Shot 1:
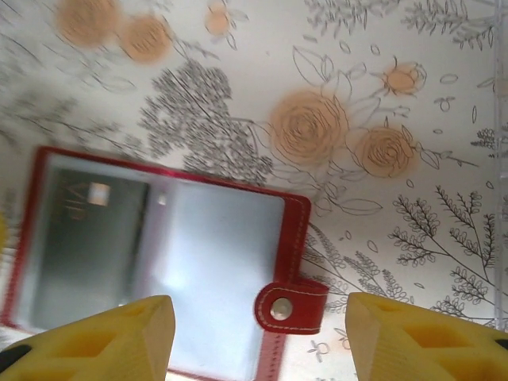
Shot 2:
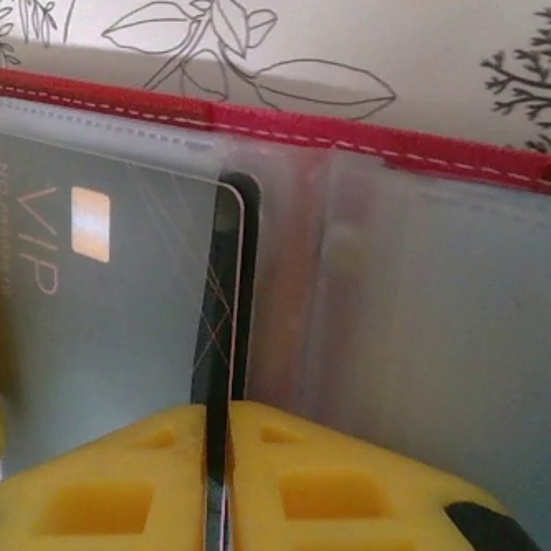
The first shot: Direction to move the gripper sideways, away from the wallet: right.
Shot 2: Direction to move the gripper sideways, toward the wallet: right.
